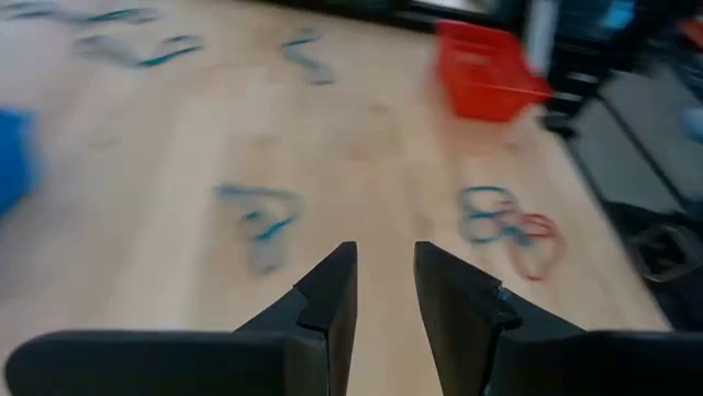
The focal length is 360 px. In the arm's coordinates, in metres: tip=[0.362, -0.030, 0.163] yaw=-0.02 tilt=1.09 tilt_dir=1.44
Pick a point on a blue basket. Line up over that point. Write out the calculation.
Blue basket: pixel (15, 164)
Spot straight below the gripper: below the image
Gap right in the image: about -0.230 m
Gap up in the image: about 0.126 m
Image right, in the arm's axes = (cos(yaw), sin(yaw)) = (cos(-0.02), sin(-0.02)) = (1.000, -0.020)
Image up, in the arm's axes = (-sin(yaw), cos(yaw)) = (0.020, 1.000)
Move = gap right * image right + gap up * image up = -0.230 * (1.000, -0.020) + 0.126 * (0.020, 1.000) = (-0.227, 0.131) m
New position = tip + move = (0.362, -0.030) + (-0.227, 0.131) = (0.135, 0.101) m
Distance to move = sqrt((-0.227)^2 + 0.131^2) = 0.262 m
Already lined up (within 0.02 m)? 0.262 >= 0.02, so no
